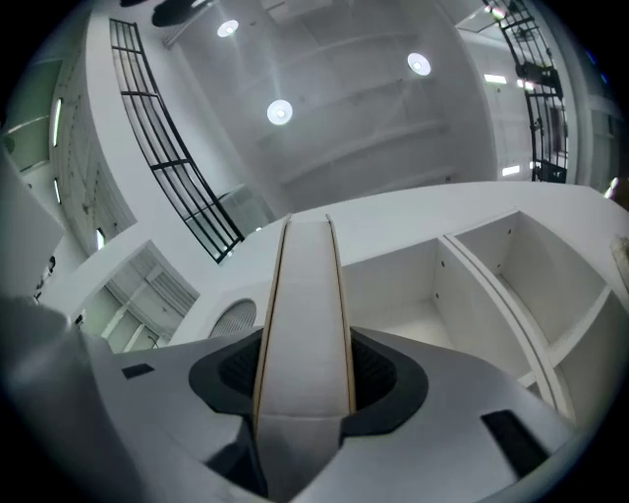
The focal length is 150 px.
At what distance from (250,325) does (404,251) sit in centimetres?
39.9

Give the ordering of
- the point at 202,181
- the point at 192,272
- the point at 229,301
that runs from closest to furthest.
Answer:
the point at 229,301 → the point at 192,272 → the point at 202,181

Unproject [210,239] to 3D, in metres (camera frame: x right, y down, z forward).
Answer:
(-1.472, -0.170, 1.861)

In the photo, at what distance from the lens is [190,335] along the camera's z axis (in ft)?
2.665

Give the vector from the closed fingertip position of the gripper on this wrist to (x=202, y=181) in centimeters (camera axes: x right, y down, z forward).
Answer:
(-172.2, -113.9, 175.7)

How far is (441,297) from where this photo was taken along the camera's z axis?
1.065 feet

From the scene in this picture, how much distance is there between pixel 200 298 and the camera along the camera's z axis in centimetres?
127.3

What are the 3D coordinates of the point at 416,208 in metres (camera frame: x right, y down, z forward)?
(0.713, -0.297, 0.903)

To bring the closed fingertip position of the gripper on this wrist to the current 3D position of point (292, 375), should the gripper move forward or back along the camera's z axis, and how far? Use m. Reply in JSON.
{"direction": "back", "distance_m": 0.030}

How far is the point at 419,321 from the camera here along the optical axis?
366 mm

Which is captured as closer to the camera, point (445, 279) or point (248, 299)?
point (445, 279)

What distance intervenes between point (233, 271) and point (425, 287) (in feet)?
5.021

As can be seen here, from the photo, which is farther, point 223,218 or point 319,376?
point 223,218

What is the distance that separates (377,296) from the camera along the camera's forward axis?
39.9 cm

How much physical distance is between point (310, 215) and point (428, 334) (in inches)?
65.51

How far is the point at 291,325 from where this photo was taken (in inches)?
3.84

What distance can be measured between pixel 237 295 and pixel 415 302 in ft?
1.840

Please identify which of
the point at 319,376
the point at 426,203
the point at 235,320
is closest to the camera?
the point at 319,376

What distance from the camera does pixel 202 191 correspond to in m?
1.904

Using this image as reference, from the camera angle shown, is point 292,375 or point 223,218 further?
point 223,218

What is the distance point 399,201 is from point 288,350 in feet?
4.344

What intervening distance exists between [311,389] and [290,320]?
1.85 inches

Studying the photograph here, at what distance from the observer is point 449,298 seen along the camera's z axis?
28.0 cm

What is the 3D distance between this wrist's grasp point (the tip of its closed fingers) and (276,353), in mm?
31

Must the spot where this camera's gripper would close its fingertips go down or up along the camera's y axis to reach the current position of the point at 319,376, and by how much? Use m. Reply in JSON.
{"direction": "down", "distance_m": 0.025}

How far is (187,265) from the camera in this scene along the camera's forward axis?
4.155 feet

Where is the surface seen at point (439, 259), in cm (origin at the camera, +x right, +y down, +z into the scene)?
(30.3, 2.1, 29.7)
